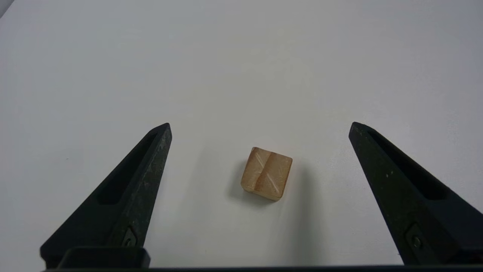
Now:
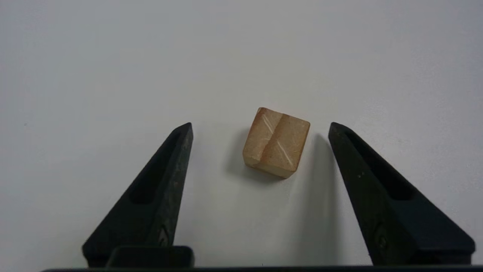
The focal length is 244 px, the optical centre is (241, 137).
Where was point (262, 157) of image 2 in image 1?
[255, 187]
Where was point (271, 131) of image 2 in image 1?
[262, 166]
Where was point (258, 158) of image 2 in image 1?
[252, 188]
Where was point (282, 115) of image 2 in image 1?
[270, 153]
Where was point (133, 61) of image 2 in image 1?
[150, 104]
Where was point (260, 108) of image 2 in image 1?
[254, 148]
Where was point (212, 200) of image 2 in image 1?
[216, 220]
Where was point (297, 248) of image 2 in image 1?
[286, 259]
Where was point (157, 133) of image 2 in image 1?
[171, 164]
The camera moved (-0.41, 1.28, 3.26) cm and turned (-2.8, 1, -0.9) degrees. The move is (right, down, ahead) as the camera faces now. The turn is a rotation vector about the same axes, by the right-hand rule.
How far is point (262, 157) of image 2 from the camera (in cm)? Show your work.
Match in image 1: (255, 187)
Lens distortion: small
Without the rotation = (255, 187) rotated by (2.8, -1, 0.9) degrees = (250, 175)
Parallax in y = 175 - 157 = 18 px
Pixels from centre = 175 - 137 = 38 px
Depth = (focal length * move down - pixels from centre * move ahead) / parallax = (244 * 1.28 - 38 * 3.26) / 18 = (312.32 - 123.88) / 18 = 188.44 / 18 = 10.5 cm
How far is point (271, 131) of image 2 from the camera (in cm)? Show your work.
Match in image 1: (262, 166)
Lens distortion: small
Without the rotation = (262, 166) rotated by (2.8, -1, 0.9) degrees = (257, 154)
Parallax in y = 154 - 131 = 23 px
Pixels from centre = 154 - 137 = 17 px
Depth = (focal length * move down - pixels from centre * move ahead) / parallax = (244 * 1.28 - 17 * 3.26) / 23 = (312.32 - 55.42) / 23 = 256.9 / 23 = 11.2 cm
